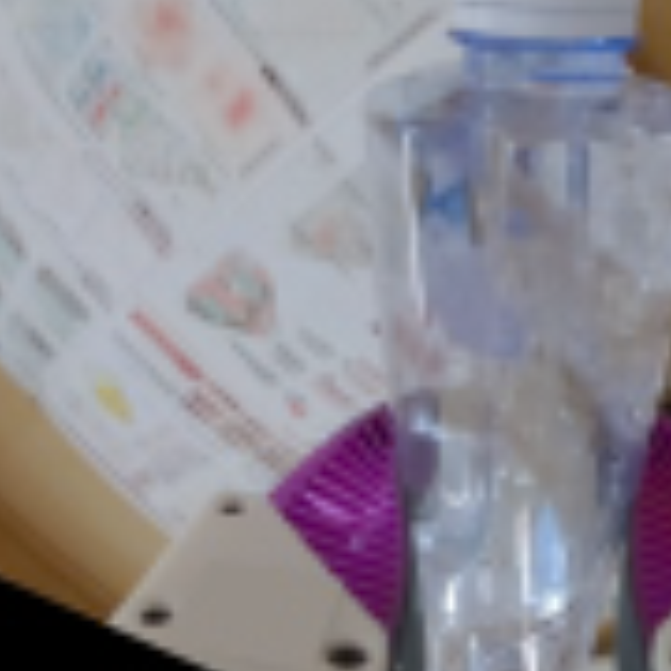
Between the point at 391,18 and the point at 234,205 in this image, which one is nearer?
the point at 391,18

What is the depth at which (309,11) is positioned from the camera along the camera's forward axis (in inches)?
18.13

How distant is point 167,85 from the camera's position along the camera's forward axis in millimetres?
565

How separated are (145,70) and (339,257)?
25.5 centimetres

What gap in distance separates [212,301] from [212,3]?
1.104 ft

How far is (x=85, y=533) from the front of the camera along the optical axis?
1499 mm

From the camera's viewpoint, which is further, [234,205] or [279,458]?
[279,458]

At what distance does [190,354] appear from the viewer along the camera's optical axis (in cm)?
82.5

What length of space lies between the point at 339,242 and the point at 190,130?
176 millimetres

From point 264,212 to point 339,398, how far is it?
0.250 meters

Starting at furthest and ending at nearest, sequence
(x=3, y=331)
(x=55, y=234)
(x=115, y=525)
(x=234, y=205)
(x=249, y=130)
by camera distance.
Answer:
(x=115, y=525) > (x=3, y=331) > (x=55, y=234) > (x=234, y=205) > (x=249, y=130)

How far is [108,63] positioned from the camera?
0.577m

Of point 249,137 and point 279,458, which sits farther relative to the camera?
point 279,458

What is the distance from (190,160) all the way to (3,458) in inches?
47.34

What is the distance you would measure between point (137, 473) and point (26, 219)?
0.539 meters

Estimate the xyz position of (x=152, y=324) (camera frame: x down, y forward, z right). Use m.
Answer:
(-0.003, 0.819, -0.236)

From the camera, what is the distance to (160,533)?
129.4cm

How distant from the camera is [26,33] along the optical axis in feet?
1.970

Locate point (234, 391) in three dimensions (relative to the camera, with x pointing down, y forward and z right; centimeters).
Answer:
(7.6, 83.9, -13.1)

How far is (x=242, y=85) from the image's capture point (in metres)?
0.531

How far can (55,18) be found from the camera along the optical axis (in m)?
0.570

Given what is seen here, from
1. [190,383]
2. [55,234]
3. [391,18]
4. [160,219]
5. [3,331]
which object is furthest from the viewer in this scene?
[3,331]

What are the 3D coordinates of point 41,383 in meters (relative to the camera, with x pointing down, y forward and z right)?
(0.126, 1.120, -0.553)
